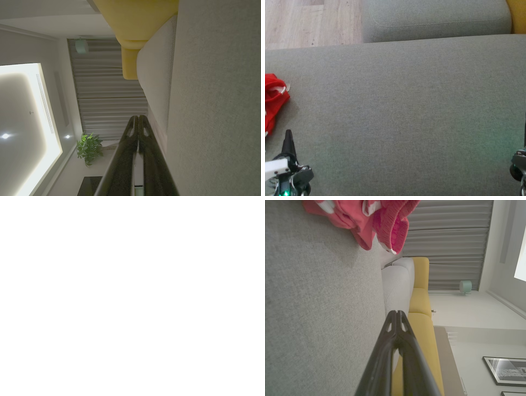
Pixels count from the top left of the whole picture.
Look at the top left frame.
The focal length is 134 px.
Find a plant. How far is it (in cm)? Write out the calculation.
Pixel: (88, 147)
Opposite edges: (88, 135), (90, 165)
Size in pixels = √((90 − 88)² + (165 − 135)²) = 30 px
Physical size ≈ 75.4 cm
Depth = focal length × physical size ÷ size in pixels = 134 × 75.4 ÷ 30 = 336.8 cm
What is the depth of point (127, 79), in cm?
296.7
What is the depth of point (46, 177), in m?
2.852
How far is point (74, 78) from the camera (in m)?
3.771
